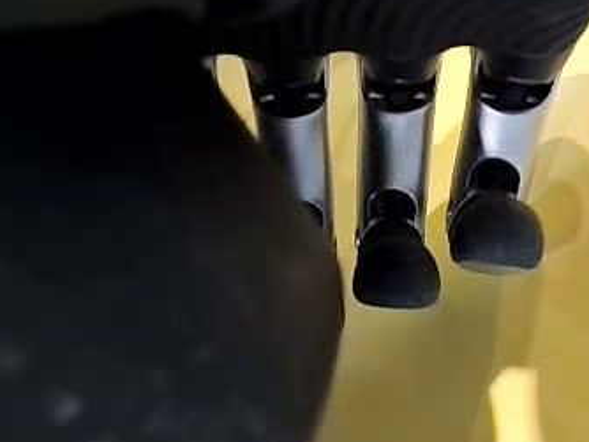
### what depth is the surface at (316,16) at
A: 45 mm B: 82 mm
B

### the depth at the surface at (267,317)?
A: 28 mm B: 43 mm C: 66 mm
C

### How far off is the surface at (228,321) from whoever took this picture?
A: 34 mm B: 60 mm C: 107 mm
B

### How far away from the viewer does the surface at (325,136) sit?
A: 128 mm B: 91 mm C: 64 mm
A

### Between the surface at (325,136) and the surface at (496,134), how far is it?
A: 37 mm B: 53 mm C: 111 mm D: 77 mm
A

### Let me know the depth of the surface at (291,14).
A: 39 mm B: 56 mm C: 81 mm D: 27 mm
C

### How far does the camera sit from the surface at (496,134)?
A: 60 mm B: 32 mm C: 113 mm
C

